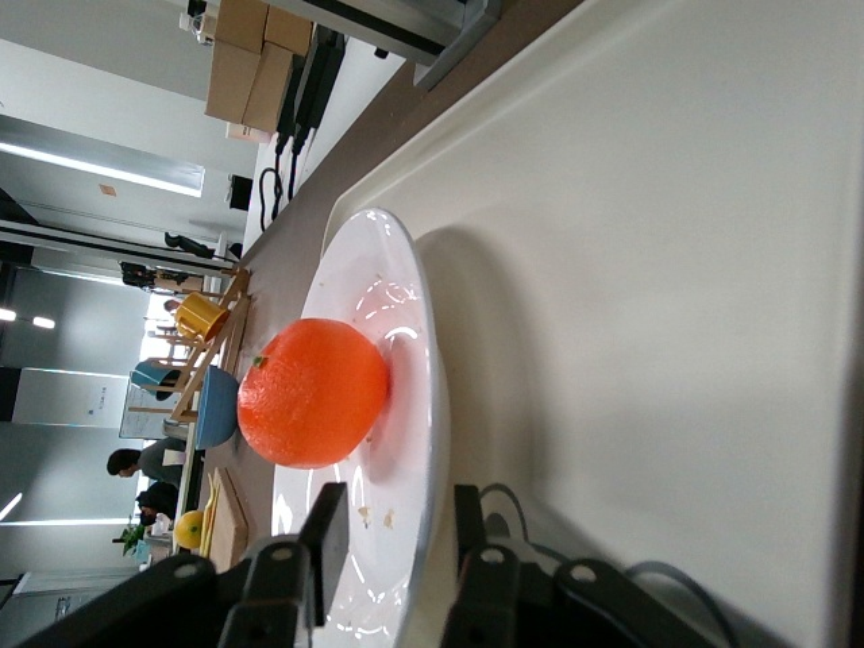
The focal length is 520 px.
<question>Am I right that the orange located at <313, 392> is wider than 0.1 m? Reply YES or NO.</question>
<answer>NO.</answer>
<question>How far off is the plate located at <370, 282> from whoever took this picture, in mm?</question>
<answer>About 266 mm.</answer>
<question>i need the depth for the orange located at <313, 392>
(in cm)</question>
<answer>About 22.4 cm.</answer>
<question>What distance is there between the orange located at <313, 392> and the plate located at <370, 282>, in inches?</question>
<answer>About 2.7 in.</answer>
